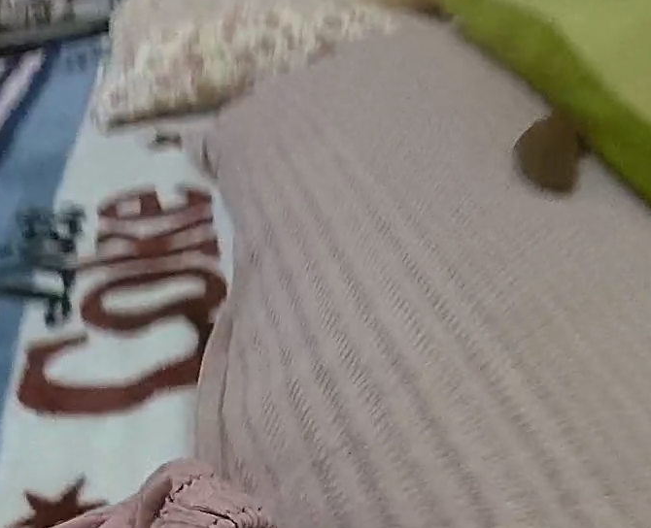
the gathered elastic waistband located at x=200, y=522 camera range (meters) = 0.113
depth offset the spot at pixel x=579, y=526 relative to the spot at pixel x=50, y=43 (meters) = -1.304
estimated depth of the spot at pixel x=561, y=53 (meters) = 0.296
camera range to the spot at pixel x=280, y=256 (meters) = 0.260
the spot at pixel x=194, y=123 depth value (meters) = 0.534
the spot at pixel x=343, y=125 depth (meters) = 0.328
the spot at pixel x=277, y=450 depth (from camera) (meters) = 0.190
